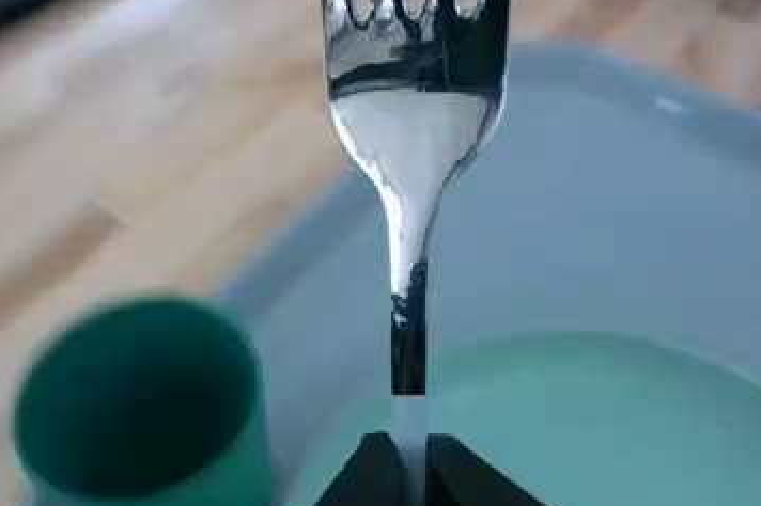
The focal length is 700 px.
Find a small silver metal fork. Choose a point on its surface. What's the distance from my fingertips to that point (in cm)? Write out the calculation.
Where the fingertips would meet: pixel (411, 467), depth ≈ 11.0 cm
Small silver metal fork: pixel (402, 84), depth ≈ 9.7 cm
Forward = object depth − fingertip depth = 9.7 − 11.0 = -1.3 cm
Right of the fingertips ≈ -0.2 cm
Down from the fingertips ≈ -5.6 cm
Straight-line distance = √(forward² + right² + down²) = √((-1.3)² + (-0.2)² + (-5.6)²) = 5.8 cm
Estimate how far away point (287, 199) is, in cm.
41.4
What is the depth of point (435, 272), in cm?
37.8
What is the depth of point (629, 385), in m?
0.317
